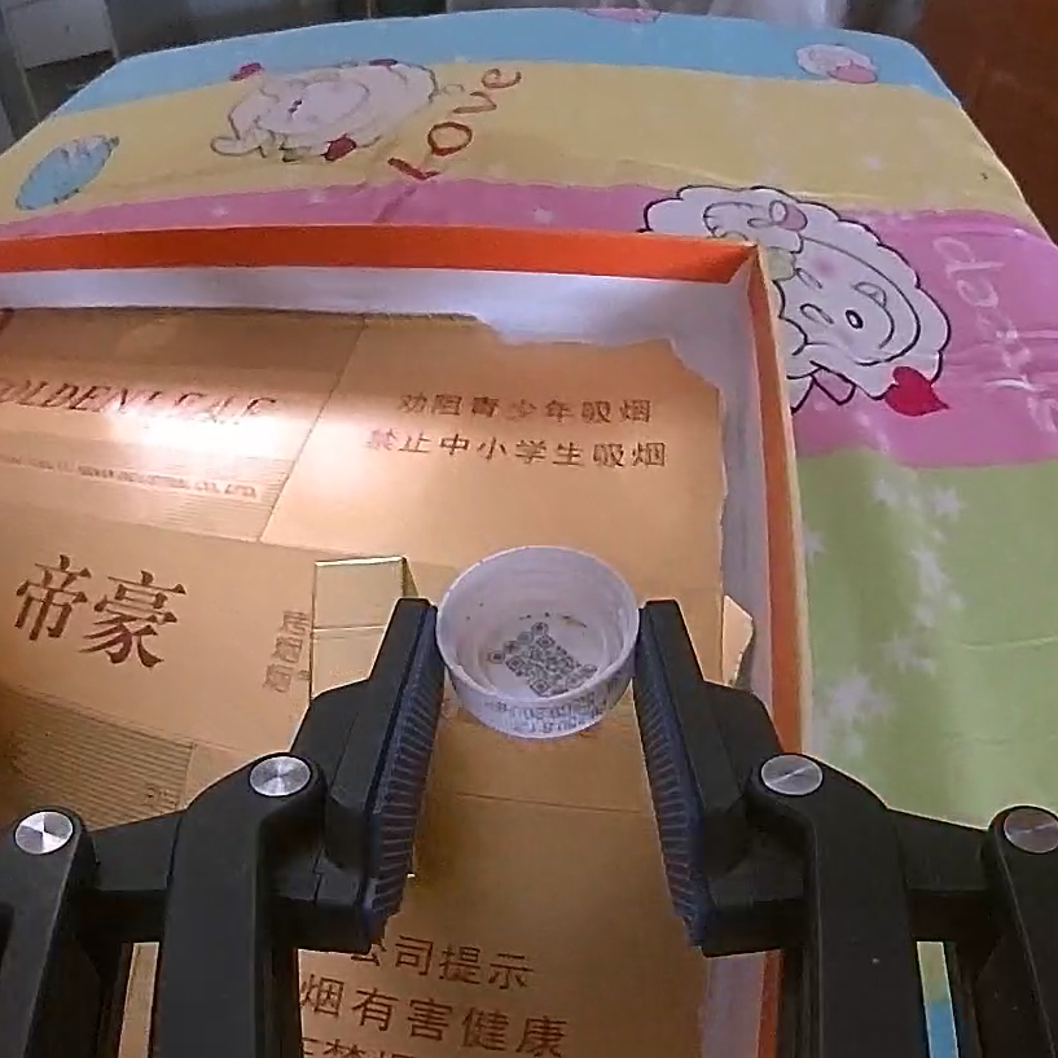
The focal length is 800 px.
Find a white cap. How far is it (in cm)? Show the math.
Pixel: (540, 626)
Endpoints: (537, 547), (537, 737)
Size in pixels = 737 - 547 = 190 px
Physical size ≈ 3.0 cm
Depth = focal length * physical size / size in pixels = 800 * 3.0 / 190 = 12.6 cm
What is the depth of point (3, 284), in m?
0.243
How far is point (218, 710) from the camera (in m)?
0.147
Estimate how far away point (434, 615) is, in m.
0.114
